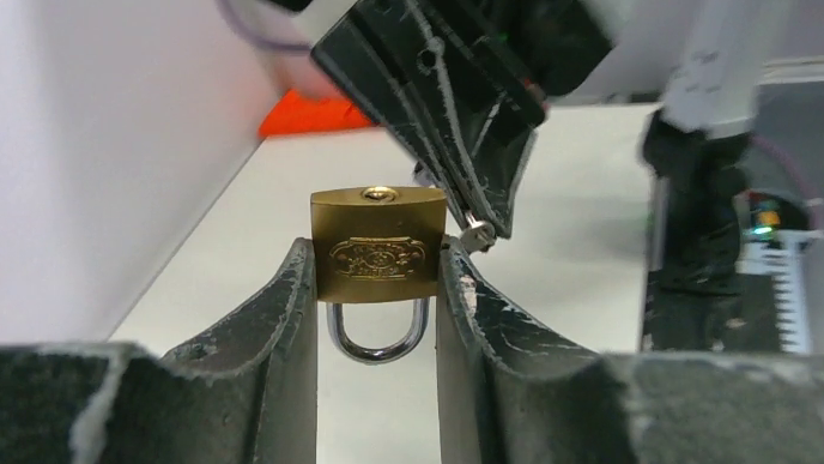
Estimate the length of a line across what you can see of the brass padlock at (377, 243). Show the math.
Physical size ≈ 3.4 cm
Edges: (314, 246), (441, 242)
Size in pixels = √((441 - 314)² + (246 - 242)²) = 127 px
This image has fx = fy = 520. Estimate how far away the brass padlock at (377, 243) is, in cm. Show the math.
Depth = focal length · physical size / size in pixels = 520 · 3.4 / 127 = 13.9 cm
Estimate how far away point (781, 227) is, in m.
0.534
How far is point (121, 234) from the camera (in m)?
0.810
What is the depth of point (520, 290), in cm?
58.9
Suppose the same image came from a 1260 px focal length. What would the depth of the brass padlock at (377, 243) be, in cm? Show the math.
Depth = focal length · physical size / size in pixels = 1260 · 3.4 / 127 = 33.7 cm
